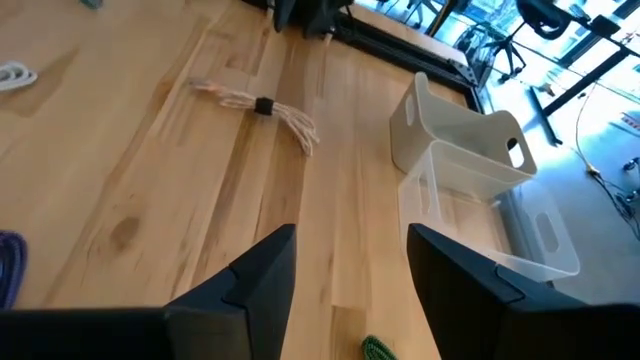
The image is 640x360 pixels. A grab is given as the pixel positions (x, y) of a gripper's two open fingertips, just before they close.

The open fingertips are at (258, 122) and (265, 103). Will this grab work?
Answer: Yes

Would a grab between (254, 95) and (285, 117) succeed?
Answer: No

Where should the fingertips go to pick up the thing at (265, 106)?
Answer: [[237, 104], [285, 120]]

